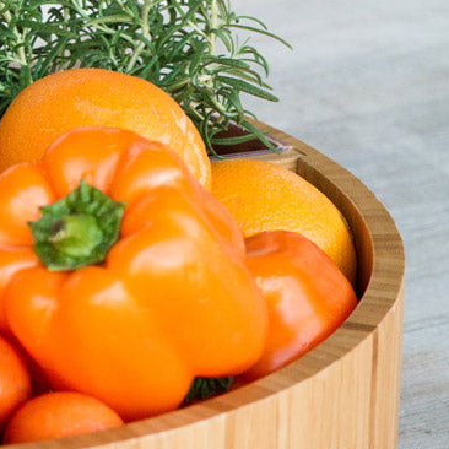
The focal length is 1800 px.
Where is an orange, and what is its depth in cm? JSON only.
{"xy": [92, 109], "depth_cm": 69.3}
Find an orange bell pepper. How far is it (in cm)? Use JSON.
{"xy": [114, 272], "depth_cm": 60.4}
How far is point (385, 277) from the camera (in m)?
0.68
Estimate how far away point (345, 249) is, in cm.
73.4
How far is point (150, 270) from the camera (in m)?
0.60
